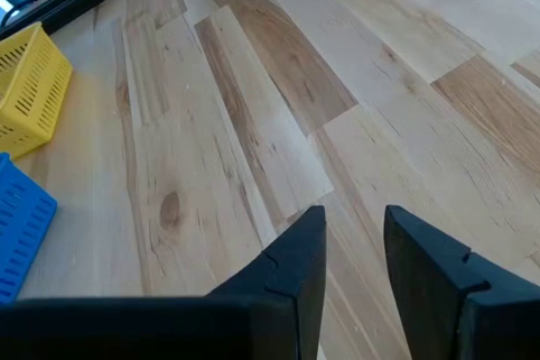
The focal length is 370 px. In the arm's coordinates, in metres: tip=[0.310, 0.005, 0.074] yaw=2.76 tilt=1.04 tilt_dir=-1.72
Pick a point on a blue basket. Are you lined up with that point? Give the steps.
Blue basket: at (8, 209)
Spot straight below the gripper: (413, 297)
Offset right in the image ≈ -0.275 m
Offset up in the image ≈ 0.076 m
Image right, in the arm's axes = (cos(yaw), sin(yaw)) = (cos(2.76), sin(2.76)) = (-0.928, 0.372)
Image up, in the arm's axes = (-sin(yaw), cos(yaw)) = (-0.372, -0.928)
Move = offset right × image right + offset up × image up = -0.275 × (-0.928, 0.372) + 0.076 × (-0.372, -0.928) = (0.227, -0.173) m
New position = tip + move = (0.310, 0.005) + (0.227, -0.173) = (0.537, -0.168) m
Length of the move = √(0.227² + (-0.173)²) = 0.285 m
Lined up (within 0.02 m)? 0.285 ≥ 0.02, so no
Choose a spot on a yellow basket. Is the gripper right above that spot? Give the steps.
Yellow basket: at (16, 75)
Spot straight below the gripper: (413, 297)
Offset right in the image ≈ -0.339 m
Offset up in the image ≈ 0.223 m
Image right, in the arm's axes = (cos(yaw), sin(yaw)) = (cos(2.76), sin(2.76)) = (-0.928, 0.372)
Image up, in the arm's axes = (-sin(yaw), cos(yaw)) = (-0.372, -0.928)
Move = offset right × image right + offset up × image up = -0.339 × (-0.928, 0.372) + 0.223 × (-0.372, -0.928) = (0.232, -0.333) m
New position = tip + move = (0.310, 0.005) + (0.232, -0.333) = (0.542, -0.328) m
Length of the move = √(0.232² + (-0.333)²) = 0.406 m
Lined up (within 0.02 m)? 0.406 ≥ 0.02, so no
